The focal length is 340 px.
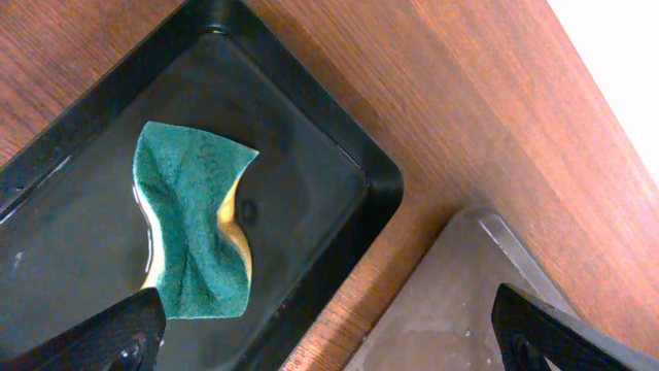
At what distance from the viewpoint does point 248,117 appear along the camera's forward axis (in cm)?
24.4

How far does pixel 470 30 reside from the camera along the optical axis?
326 millimetres

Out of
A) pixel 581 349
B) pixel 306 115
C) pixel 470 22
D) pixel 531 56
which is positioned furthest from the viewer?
pixel 531 56

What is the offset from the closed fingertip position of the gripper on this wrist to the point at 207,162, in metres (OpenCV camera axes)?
(-0.074, -0.048, 0.107)

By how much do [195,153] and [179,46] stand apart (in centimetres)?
7.8

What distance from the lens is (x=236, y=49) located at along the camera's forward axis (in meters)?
0.24

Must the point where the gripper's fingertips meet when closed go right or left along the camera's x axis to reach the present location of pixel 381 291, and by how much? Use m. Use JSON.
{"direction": "right", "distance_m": 0.046}

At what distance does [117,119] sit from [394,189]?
19.4 cm

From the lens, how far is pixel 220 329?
240 mm

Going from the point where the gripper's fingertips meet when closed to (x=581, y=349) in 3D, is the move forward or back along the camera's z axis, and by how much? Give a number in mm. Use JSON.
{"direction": "back", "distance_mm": 31}

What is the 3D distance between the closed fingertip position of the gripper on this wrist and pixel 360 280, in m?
0.20

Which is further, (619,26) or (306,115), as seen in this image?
(619,26)

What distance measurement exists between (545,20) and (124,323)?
46.2 cm

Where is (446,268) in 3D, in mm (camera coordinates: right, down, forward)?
(111, 79, 321)

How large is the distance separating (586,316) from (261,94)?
0.47m

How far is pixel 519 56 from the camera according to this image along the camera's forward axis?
0.35 m

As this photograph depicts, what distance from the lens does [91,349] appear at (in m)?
0.07

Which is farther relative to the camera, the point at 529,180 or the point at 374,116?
the point at 529,180

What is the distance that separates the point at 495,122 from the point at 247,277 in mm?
286

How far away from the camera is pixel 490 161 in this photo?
341mm

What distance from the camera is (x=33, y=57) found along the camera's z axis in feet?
0.64

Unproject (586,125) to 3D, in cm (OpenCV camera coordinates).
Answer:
(31.0, -7.5, 40.1)

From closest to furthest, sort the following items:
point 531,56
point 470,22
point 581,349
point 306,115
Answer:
point 581,349 < point 306,115 < point 470,22 < point 531,56

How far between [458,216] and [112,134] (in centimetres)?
29.3

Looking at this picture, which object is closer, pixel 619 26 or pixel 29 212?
pixel 29 212

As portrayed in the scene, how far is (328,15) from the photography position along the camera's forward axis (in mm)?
268

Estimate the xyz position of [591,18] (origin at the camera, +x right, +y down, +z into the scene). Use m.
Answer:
(0.272, -0.176, 0.344)
